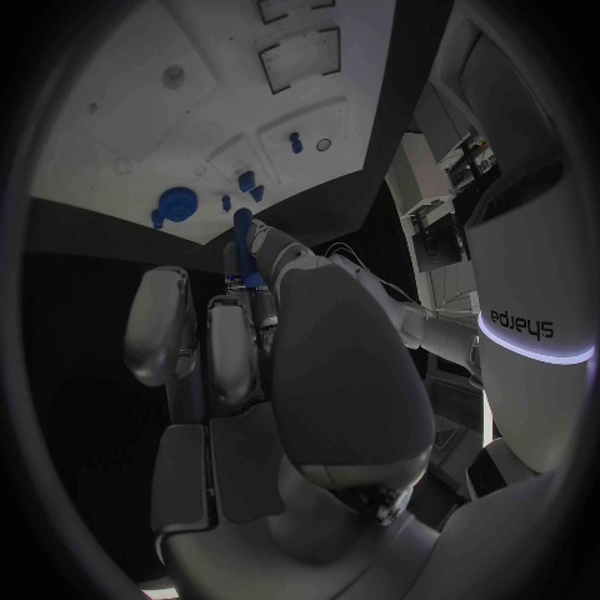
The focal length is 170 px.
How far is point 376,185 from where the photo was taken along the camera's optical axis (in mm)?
370

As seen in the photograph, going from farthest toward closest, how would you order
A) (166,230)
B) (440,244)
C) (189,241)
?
(440,244) > (189,241) > (166,230)

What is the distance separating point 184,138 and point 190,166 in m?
0.042

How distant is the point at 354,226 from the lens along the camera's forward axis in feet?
2.104

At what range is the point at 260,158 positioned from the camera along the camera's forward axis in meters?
0.197

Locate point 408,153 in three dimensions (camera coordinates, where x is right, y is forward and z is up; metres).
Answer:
(0.956, 1.039, 1.002)

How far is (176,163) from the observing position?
14.7 cm

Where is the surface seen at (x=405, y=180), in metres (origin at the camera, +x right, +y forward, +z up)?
(0.981, 1.177, 0.854)

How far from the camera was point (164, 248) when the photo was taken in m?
0.297

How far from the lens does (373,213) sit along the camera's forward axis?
50.43 inches

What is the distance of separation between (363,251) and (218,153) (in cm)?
136.2

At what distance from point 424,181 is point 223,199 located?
1623 millimetres

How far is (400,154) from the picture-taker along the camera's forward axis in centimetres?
109.6

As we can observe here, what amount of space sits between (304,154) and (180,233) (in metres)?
0.259

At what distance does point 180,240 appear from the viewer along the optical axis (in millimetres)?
303

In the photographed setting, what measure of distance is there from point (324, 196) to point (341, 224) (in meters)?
0.235

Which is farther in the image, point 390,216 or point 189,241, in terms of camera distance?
point 390,216

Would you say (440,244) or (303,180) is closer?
(303,180)

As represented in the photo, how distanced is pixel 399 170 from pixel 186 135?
5.593 feet

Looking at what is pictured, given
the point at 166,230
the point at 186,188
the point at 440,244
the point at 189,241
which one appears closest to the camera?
the point at 186,188

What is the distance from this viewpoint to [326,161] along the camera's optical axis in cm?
24.4

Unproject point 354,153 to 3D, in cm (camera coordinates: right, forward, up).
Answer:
(10.1, 23.9, 20.3)

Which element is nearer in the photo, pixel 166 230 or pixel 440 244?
pixel 166 230
